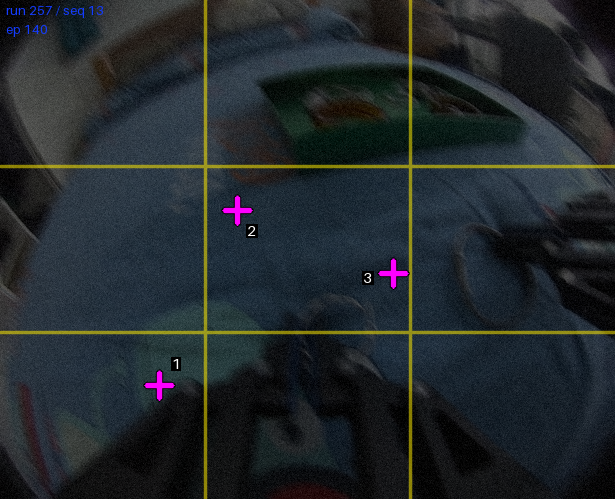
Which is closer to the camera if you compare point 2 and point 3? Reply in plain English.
Point 3 is closer.

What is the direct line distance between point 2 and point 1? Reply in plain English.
Estimated: 0.128 metres.

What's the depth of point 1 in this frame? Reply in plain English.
That's 0.105 metres.

